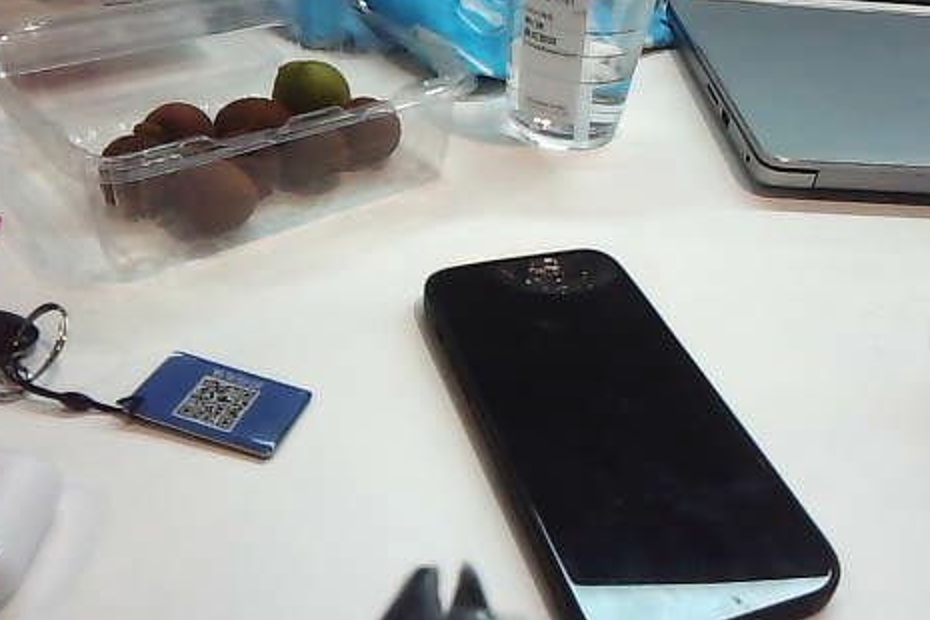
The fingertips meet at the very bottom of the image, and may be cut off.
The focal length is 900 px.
Query: Are my finger tips less than 0.1 metres off from the black phone near (621,449)? Return a boolean.
Result: false
